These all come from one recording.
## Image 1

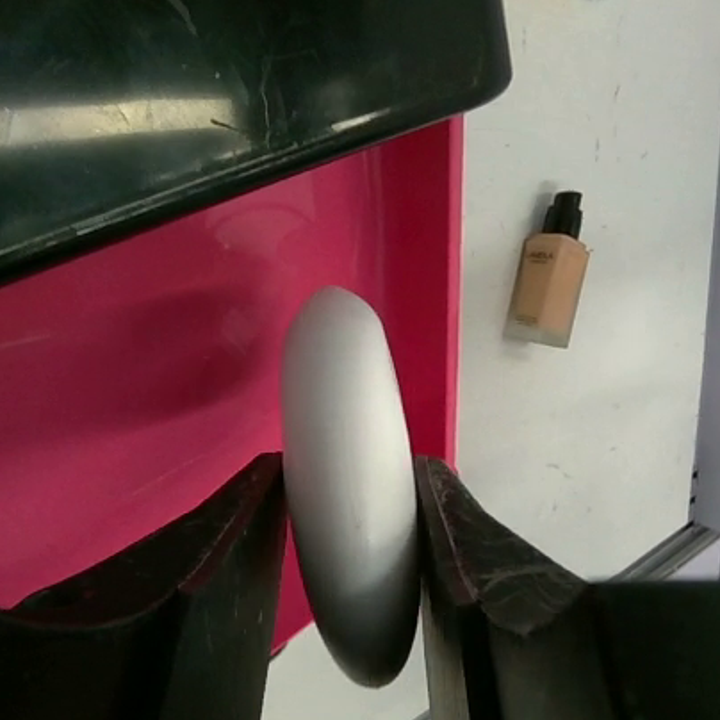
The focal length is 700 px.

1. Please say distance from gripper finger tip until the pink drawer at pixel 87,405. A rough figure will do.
7 cm
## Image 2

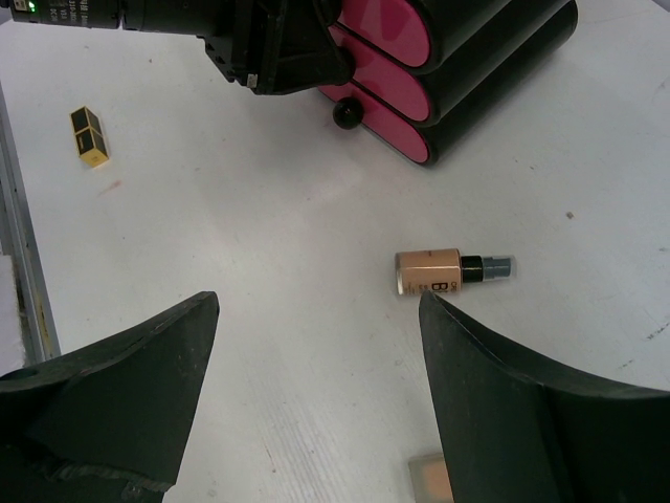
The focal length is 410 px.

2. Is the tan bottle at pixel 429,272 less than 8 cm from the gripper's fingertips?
No
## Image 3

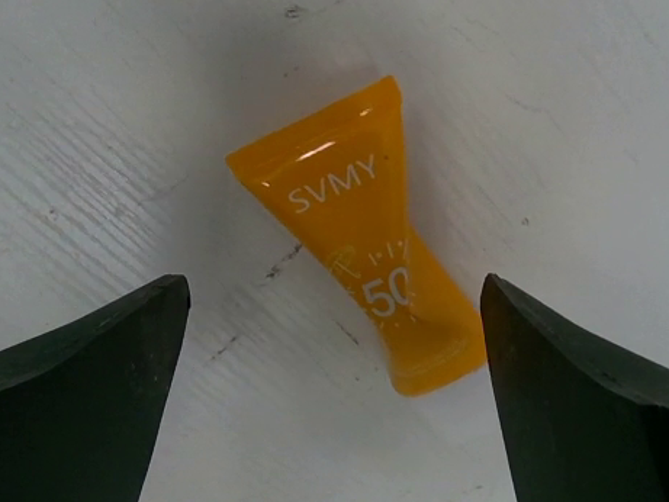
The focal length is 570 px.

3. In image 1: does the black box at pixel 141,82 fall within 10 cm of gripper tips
Yes
